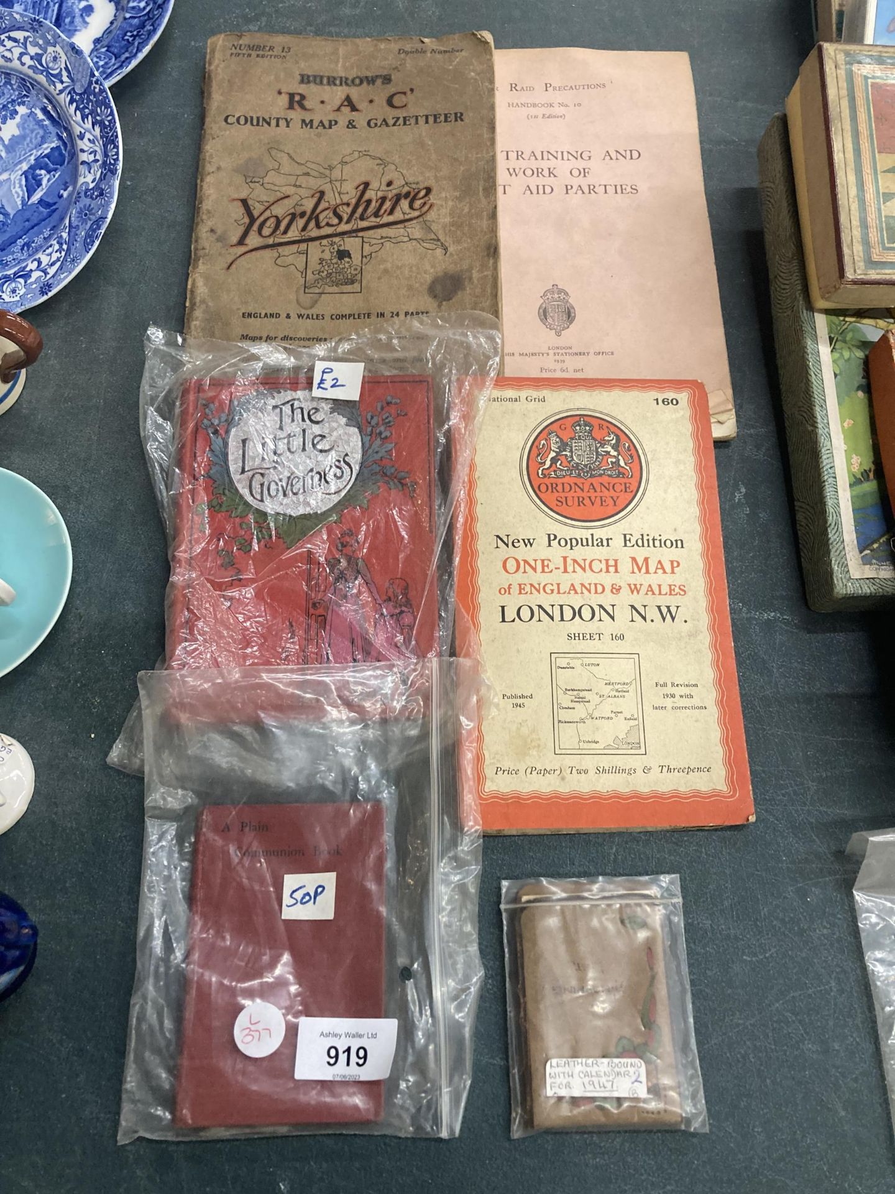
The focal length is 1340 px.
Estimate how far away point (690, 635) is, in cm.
62.5
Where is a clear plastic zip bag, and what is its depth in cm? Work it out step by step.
Location: (304, 904)
Endpoints: (279, 1133), (326, 668)
Size in the image = sqrt((326 - 279)^2 + (1133 - 668)^2) = 467 px
Physical size: about 20.0 cm
Depth = focal length * physical size / size in the image = 1340 * 20.0 / 467 = 57.4 cm
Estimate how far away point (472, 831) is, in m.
0.59
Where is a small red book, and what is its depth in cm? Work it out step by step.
Location: (279, 959)
Endpoints: (248, 1126), (311, 804)
Size in the image = sqrt((311 - 248)^2 + (1126 - 804)^2) = 328 px
Physical size: about 13.8 cm
Depth = focal length * physical size / size in the image = 1340 * 13.8 / 328 = 56.4 cm
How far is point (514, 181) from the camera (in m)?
0.71
